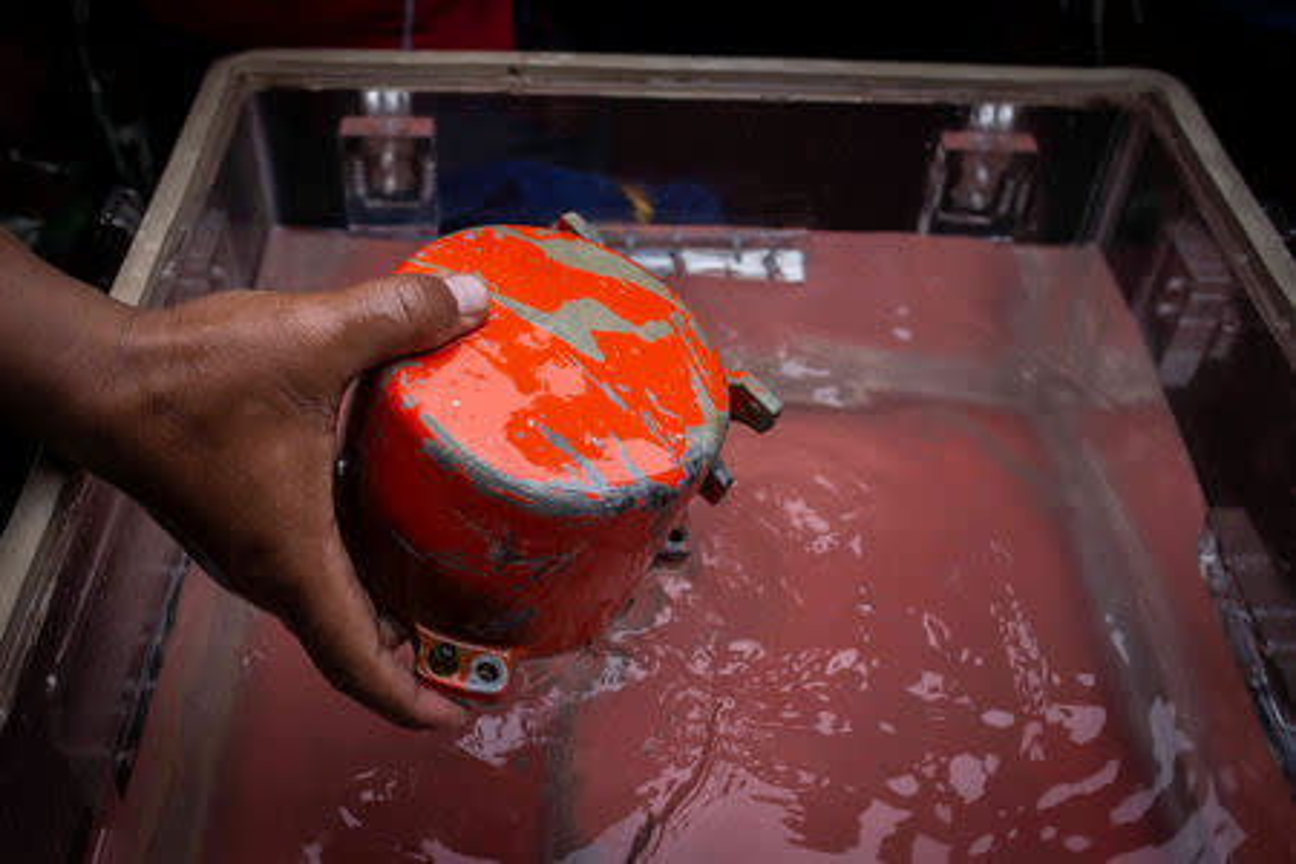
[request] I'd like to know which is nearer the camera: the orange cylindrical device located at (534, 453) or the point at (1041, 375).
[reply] orange cylindrical device located at (534, 453)
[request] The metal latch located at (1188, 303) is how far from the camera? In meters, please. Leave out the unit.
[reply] 0.82
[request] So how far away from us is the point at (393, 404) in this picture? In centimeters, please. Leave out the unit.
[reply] 57
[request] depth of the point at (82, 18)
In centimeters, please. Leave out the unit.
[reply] 102
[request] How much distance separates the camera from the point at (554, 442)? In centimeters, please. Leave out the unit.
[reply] 57
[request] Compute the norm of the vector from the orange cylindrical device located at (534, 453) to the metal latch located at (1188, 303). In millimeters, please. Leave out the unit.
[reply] 386
